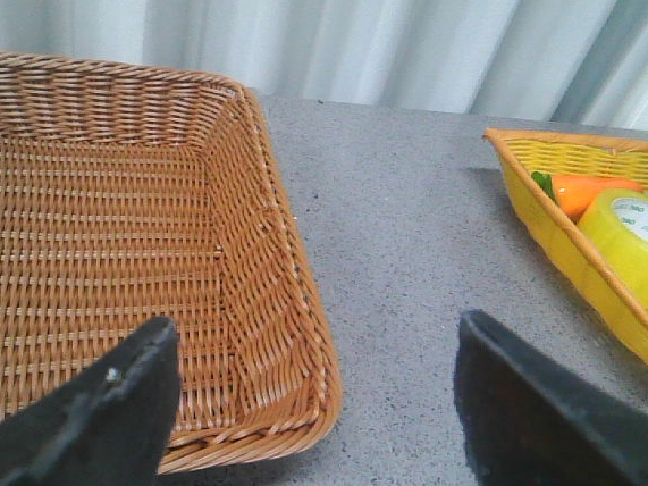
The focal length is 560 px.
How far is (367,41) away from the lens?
630 mm

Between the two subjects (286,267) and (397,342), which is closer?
(286,267)

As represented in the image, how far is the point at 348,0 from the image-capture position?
2.020 feet

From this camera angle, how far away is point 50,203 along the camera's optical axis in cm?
37.9

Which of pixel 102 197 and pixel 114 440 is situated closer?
pixel 114 440

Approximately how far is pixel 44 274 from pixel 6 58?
0.592 feet

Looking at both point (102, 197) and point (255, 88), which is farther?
point (255, 88)

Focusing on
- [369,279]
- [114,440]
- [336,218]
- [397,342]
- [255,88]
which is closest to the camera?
[114,440]

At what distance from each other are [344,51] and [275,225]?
1.241 feet

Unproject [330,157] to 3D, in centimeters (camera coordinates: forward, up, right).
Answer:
(54.7, 8.4, 0.7)

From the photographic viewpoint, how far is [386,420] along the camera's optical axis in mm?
338

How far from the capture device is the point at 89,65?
0.422 meters

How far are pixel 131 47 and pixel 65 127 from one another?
167mm

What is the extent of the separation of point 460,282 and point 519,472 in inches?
14.76

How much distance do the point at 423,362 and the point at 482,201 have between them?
0.765 feet

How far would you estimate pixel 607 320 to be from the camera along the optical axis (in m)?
0.423

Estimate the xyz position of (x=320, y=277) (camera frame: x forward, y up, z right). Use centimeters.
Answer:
(41.3, -2.5, -0.3)

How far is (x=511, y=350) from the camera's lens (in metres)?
0.095

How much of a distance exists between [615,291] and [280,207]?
23.9 cm

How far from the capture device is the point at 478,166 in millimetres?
612

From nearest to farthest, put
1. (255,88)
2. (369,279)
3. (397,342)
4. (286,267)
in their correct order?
(286,267), (397,342), (369,279), (255,88)

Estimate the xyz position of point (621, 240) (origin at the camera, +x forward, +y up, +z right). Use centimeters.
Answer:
(46.5, 0.3, 24.3)

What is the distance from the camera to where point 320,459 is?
308 millimetres
